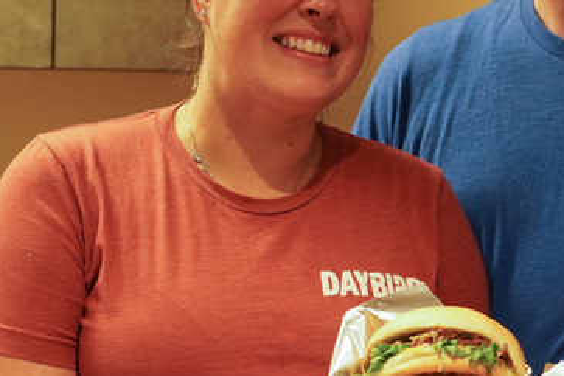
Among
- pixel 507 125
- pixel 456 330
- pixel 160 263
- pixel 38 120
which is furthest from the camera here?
pixel 38 120

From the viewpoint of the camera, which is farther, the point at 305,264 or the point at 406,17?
the point at 406,17

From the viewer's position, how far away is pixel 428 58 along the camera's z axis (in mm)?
1621

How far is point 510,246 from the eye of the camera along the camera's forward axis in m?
1.45

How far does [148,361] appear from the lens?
1.23 metres

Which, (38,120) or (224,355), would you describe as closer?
(224,355)

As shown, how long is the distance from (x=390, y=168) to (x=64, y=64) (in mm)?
1385

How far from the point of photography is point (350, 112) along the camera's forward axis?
295 cm

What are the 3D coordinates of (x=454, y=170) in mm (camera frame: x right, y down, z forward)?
(226, -23, 1510)

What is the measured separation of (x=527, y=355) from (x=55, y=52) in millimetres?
1503

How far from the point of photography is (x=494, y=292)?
1462mm

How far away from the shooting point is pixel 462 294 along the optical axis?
1352mm

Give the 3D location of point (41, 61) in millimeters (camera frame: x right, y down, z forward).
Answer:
(-539, -284, 2594)

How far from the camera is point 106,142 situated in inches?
52.6

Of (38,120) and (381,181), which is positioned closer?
(381,181)

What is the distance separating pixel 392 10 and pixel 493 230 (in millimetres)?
1528

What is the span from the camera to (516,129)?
1.47 m

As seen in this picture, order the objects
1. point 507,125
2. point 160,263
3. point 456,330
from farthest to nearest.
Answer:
point 507,125
point 160,263
point 456,330

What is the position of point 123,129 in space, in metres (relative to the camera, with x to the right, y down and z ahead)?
(-0.19, -0.07, 1.37)

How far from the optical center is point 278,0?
1277mm

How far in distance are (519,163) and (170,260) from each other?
0.47 meters

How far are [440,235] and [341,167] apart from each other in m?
0.14

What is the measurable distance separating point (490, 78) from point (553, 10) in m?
0.12
